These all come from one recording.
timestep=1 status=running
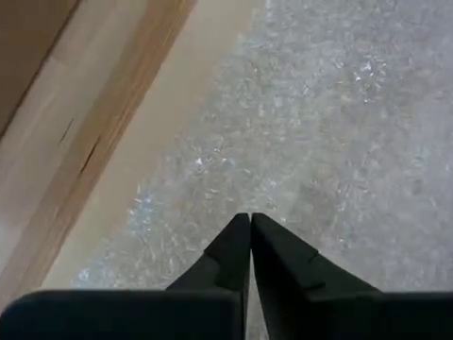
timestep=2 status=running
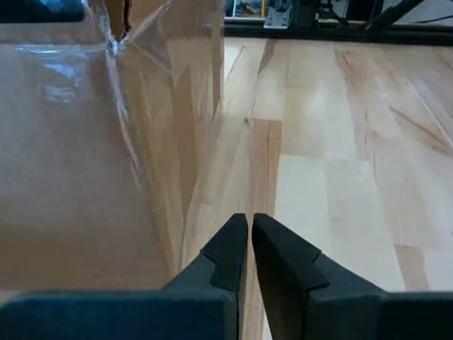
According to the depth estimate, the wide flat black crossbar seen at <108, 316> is 0.03 m from the camera.
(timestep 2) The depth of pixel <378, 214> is 0.26 m.
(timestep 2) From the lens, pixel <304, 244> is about 0.08 m away.
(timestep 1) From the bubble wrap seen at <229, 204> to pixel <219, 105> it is 0.06 m.
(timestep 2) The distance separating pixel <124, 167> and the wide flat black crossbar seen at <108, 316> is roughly 0.10 m.
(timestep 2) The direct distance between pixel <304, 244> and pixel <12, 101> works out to 0.11 m.
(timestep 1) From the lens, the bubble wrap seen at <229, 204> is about 0.15 m away.
